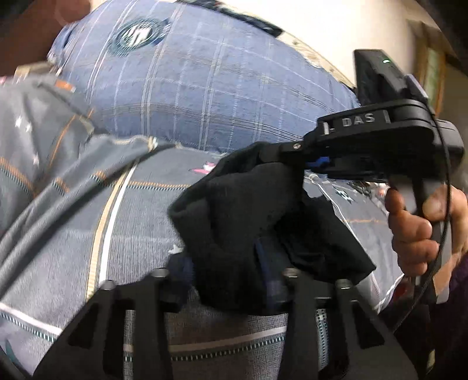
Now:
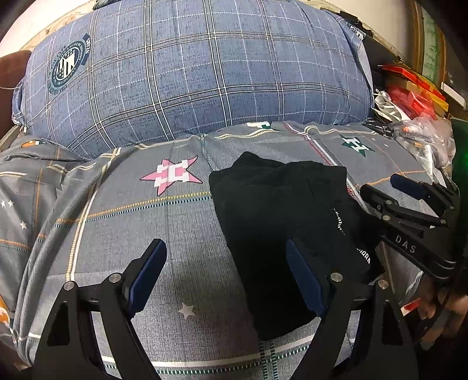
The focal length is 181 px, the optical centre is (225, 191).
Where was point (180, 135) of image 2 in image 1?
[211, 149]
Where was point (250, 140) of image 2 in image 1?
hidden
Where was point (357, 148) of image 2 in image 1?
[345, 197]
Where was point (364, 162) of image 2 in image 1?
[350, 207]
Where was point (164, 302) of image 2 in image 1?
hidden
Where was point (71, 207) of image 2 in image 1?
[113, 165]
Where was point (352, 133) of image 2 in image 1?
[341, 188]
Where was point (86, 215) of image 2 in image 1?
[126, 180]
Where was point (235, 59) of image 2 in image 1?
[274, 105]
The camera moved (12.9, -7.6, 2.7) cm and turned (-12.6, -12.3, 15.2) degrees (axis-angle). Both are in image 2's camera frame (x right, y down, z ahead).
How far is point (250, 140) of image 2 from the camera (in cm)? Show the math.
Same point in image 1: hidden, so can't triangulate
Estimated depth: about 35.4 cm
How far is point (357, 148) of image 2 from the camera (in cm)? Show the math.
Same point in image 1: (345, 197)
Lens distortion: too large to triangulate
Estimated depth: about 32.9 cm
